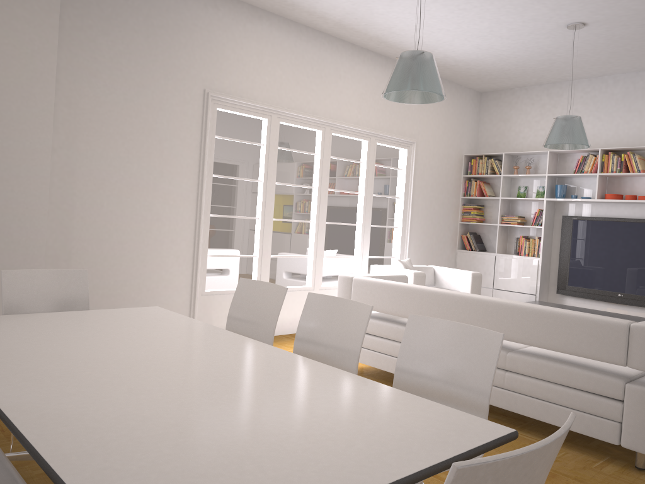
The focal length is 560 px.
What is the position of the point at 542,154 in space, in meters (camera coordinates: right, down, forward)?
(3.10, -1.08, 7.88)

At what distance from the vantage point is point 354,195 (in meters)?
7.06

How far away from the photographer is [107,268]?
194 inches

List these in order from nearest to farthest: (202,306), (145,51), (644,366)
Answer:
(644,366), (145,51), (202,306)

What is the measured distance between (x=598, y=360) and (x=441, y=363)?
155cm

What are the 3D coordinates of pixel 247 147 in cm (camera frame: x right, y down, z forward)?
(-79, -88, 591)

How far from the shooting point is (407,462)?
1.43m

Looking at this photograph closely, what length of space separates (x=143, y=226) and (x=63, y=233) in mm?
696

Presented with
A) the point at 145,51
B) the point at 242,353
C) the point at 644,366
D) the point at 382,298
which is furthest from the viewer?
the point at 145,51

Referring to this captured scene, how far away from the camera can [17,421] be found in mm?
1527

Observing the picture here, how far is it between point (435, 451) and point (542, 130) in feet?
24.3

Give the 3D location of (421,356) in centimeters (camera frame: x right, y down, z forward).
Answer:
(43, 56, 246)

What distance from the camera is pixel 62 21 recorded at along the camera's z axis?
455cm

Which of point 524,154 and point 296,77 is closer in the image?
point 296,77

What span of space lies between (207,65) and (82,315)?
3206mm

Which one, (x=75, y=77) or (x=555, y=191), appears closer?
(x=75, y=77)

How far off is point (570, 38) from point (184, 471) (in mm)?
6282

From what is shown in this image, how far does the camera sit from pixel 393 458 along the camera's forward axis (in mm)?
1453

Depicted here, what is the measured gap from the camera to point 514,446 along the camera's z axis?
3.49m

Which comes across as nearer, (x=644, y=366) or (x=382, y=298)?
(x=644, y=366)

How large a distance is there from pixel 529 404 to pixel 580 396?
350mm

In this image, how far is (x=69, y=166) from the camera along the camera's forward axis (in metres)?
4.65

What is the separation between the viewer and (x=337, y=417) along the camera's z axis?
173 cm
